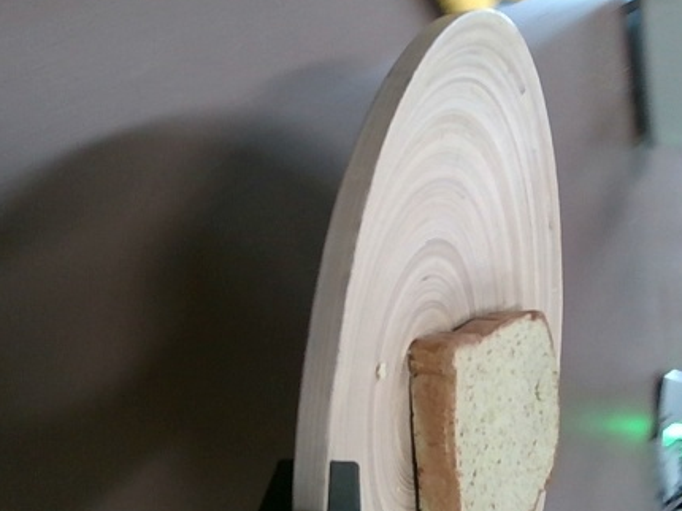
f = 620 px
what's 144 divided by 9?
16
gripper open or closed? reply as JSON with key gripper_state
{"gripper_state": "closed"}
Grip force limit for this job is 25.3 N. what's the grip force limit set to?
The grip force limit is 25.3 N.
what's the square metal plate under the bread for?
The plate under the bread is round and looks wooden, not square metal.
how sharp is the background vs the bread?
background is blurrier
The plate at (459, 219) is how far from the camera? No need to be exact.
28 centimetres
